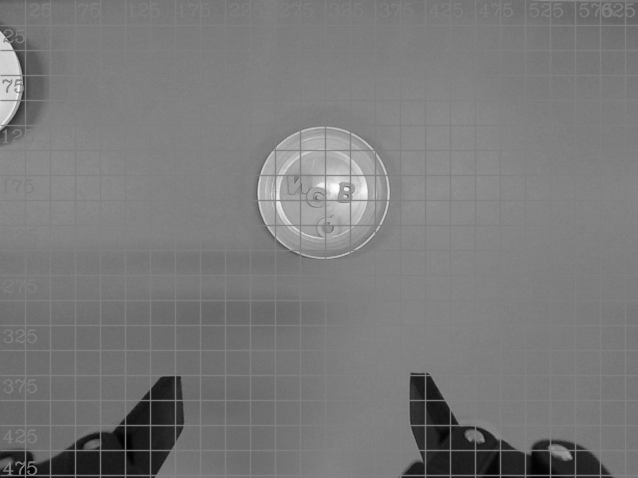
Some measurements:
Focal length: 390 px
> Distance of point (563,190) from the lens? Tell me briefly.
Depth: 59.0 cm.
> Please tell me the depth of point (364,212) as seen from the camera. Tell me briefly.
59.2 cm from the camera.
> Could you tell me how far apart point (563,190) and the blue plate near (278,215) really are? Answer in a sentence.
I get 44.1 cm.
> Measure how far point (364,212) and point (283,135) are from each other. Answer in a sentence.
I get 17.2 cm.
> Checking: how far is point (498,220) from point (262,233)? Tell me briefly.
Straight line: 36.8 cm.
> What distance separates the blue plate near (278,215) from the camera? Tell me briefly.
About 59.4 cm from the camera.
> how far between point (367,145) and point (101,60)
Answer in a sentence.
It's about 43.6 cm.
